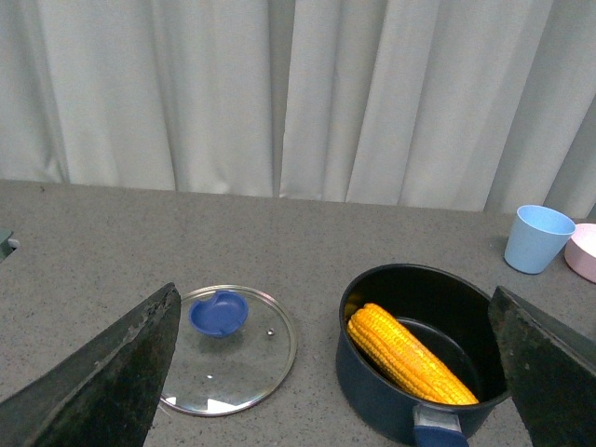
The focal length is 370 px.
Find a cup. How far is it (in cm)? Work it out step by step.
Pixel: (541, 230)
Edge pixels: (529, 273), (549, 208)
Span in pixels = √((549 − 529)² + (273 − 208)²) = 68 px
True span ≈ 10.4 cm
Distance from the camera = focal length × true span / span in pixels = 370 × 10.4 / 68 = 56.6 cm
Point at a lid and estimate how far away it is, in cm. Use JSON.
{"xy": [224, 370], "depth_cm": 39.0}
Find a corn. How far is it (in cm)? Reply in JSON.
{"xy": [396, 351], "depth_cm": 35.8}
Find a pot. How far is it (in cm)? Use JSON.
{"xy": [440, 306], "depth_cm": 42.6}
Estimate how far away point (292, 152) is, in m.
0.638
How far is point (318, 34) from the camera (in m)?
0.534
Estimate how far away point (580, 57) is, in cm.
56.7
